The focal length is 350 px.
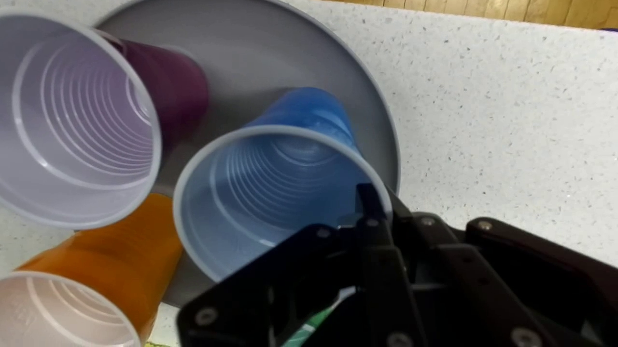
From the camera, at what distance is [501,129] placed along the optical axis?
0.858 feet

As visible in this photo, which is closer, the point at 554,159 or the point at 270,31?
the point at 270,31

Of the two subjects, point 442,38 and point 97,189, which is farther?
point 442,38

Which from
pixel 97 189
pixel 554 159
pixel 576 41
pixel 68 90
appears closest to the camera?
pixel 97 189

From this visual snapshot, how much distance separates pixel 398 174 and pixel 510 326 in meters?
0.195

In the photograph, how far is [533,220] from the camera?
288mm

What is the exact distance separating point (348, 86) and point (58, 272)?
0.662 ft

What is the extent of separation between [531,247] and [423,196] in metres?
0.176

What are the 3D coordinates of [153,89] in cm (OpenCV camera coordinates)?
(-6.4, -3.4, 14.4)

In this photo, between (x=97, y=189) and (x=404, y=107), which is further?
(x=404, y=107)

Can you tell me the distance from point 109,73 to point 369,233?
0.203m

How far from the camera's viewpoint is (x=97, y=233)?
0.213 meters

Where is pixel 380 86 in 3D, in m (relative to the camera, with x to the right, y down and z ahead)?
(0.050, -0.063, 0.253)

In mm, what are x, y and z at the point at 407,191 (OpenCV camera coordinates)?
(77, 14, 282)

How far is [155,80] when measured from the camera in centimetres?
15.1

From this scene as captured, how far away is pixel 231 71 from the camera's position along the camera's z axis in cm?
25.0

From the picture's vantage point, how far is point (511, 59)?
24.3 cm

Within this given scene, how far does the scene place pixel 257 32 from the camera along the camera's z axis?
0.240 m

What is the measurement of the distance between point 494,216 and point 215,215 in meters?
0.227

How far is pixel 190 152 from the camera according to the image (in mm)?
273

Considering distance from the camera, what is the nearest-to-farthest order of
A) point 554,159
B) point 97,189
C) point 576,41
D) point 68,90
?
point 97,189, point 68,90, point 576,41, point 554,159

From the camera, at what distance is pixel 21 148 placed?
16.9cm
